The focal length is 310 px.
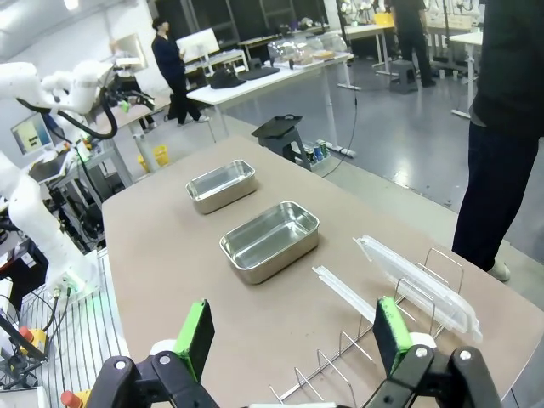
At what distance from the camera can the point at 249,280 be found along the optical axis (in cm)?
55.8

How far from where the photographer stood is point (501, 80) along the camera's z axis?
575 millimetres

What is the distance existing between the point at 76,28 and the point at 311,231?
5414mm

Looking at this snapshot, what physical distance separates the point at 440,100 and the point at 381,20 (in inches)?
56.64

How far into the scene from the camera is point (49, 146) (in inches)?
94.17

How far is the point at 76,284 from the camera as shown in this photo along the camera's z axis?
0.847 metres

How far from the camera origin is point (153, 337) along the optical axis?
0.521 metres

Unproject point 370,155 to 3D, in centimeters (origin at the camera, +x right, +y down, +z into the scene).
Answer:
(83.3, -48.7, 250.2)

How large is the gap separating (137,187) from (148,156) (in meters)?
1.388

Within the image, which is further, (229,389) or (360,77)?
(360,77)

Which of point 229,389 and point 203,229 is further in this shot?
point 203,229

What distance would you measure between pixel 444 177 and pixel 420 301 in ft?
6.363

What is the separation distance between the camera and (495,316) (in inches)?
14.93

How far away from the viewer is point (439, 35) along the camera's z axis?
11.606 ft

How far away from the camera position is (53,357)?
0.667m

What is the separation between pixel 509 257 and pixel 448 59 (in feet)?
12.412

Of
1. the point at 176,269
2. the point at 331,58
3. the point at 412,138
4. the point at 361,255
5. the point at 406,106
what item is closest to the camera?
the point at 361,255

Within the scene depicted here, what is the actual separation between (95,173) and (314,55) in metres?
2.061

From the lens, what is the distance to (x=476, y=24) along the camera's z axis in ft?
9.621

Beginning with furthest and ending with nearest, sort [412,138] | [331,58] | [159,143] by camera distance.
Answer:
1. [159,143]
2. [412,138]
3. [331,58]

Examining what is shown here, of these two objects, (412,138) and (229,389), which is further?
(412,138)

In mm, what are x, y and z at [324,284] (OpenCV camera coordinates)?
(93, 128, 534)

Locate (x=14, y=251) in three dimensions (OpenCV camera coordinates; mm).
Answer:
(-1890, 283, 1691)
